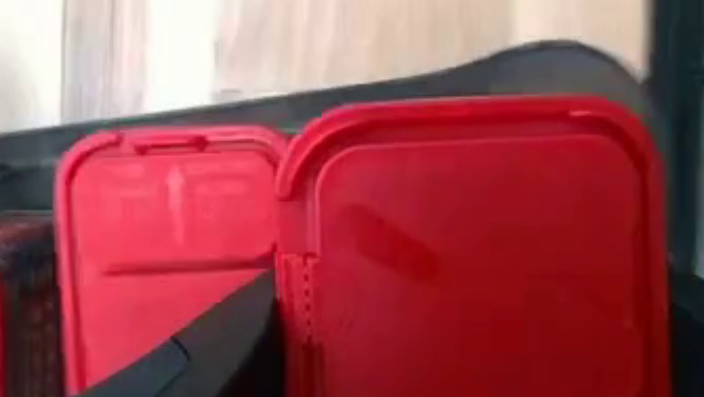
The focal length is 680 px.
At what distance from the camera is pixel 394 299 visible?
0.268 ft

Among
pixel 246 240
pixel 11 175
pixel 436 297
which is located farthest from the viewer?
pixel 11 175

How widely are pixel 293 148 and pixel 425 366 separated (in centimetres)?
3.1

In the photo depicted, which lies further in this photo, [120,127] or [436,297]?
[120,127]

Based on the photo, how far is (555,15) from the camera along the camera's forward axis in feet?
0.699

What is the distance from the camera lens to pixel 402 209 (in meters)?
0.082

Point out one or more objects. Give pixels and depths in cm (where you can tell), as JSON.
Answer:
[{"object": "dark tray", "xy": [515, 66]}, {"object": "red boxy packet", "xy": [475, 286], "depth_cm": 8.2}]

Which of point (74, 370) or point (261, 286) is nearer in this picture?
point (261, 286)

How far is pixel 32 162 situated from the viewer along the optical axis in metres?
0.198

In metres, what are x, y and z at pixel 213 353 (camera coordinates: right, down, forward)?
(-0.014, 0.016, 0.071)

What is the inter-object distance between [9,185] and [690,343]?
0.179 metres

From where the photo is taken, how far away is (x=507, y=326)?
81 millimetres

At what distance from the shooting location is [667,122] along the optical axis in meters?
0.216

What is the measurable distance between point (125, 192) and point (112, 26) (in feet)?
0.327

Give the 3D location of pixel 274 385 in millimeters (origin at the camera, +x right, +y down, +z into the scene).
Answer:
(-9, 21, 80)

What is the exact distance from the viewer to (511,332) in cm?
8.1

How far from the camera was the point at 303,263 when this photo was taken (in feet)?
0.273
